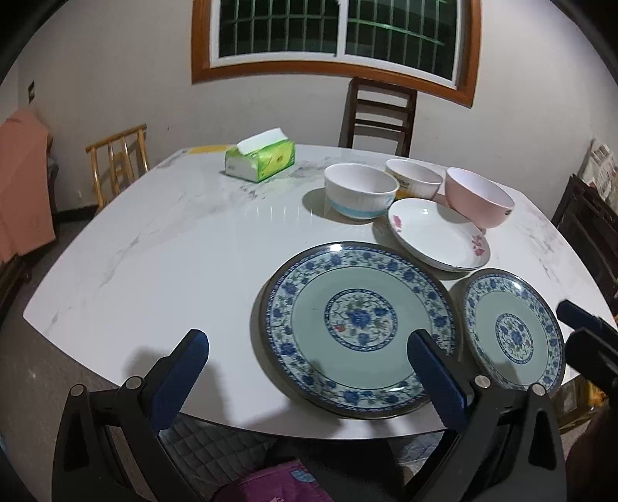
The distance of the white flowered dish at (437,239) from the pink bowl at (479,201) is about 3.9 inches.
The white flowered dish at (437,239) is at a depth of 13.3 inches.
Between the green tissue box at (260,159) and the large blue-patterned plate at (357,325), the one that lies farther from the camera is the green tissue box.
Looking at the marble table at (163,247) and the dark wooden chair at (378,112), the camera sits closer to the marble table.
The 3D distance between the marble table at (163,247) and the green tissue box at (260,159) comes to 9.6 inches.
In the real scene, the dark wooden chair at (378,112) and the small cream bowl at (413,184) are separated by 36.5 inches, point to point.
